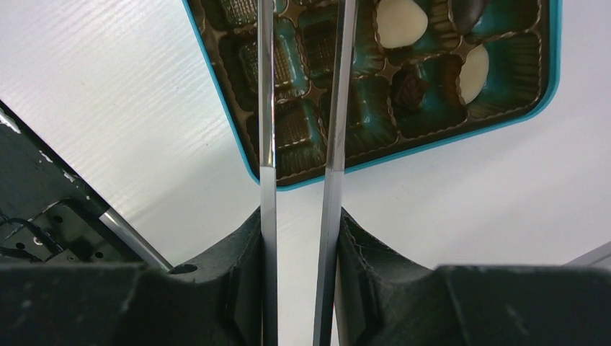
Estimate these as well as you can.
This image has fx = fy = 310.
which one closer to camera, point (x=45, y=189) or the box @ (x=432, y=140)?

the box @ (x=432, y=140)

Give me the range from the camera to point (x=174, y=149).

roughly 23.0 centimeters

Is point (x=384, y=124) nearer the camera than point (x=132, y=246), or is it the reverse?

point (x=384, y=124)

Find which of point (x=517, y=305) and point (x=532, y=85) lies farther from the camera.

point (x=532, y=85)

